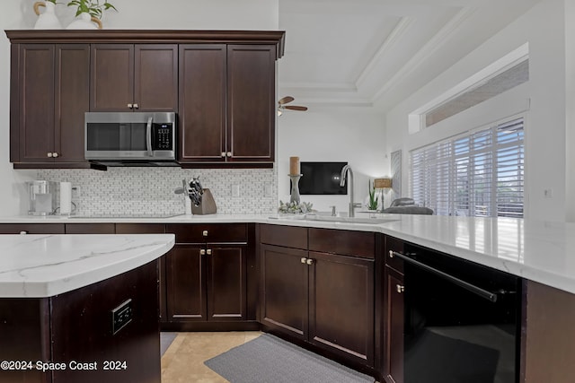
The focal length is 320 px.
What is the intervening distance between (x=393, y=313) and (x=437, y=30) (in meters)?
3.84

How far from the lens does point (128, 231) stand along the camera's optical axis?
96.9 inches

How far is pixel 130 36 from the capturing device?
2.70 metres

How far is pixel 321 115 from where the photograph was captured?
7.12 m

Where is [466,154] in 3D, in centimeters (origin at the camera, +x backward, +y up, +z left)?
(-457, 53, -258)

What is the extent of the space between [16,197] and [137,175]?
1.02 m

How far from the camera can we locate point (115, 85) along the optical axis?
8.98 ft

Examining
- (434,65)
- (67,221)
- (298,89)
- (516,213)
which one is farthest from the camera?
(298,89)

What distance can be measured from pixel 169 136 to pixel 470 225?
2285 millimetres

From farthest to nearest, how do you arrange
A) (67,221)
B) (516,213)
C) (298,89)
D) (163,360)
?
(298,89) → (516,213) → (67,221) → (163,360)

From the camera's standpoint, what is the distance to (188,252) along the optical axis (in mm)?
2471

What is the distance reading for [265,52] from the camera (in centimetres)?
276

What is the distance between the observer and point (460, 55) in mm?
4367

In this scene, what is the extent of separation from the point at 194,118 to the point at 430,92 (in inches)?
166

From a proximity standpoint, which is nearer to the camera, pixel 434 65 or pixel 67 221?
pixel 67 221

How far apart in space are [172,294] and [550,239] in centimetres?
235

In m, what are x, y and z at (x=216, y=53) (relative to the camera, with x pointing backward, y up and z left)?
(-2.75, 1.20, 0.61)

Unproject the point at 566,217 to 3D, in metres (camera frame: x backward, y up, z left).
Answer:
(-2.91, -0.24, -2.55)

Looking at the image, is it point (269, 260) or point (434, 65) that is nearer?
point (269, 260)

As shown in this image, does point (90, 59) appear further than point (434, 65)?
No

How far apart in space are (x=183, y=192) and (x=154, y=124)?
625mm

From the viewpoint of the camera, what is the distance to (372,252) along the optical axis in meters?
1.78

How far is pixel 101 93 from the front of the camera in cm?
273
